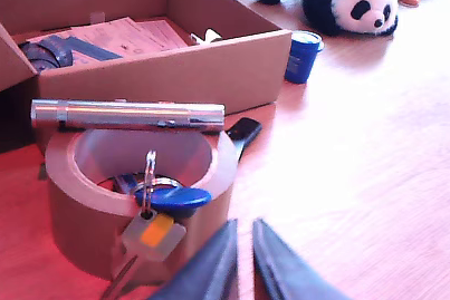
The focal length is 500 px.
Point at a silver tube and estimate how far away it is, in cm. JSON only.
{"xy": [75, 114], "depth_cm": 28.2}
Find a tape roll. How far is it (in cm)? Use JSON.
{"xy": [92, 214], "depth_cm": 24.4}
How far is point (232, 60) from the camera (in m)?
0.385
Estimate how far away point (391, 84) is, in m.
0.507
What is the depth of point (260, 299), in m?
0.110
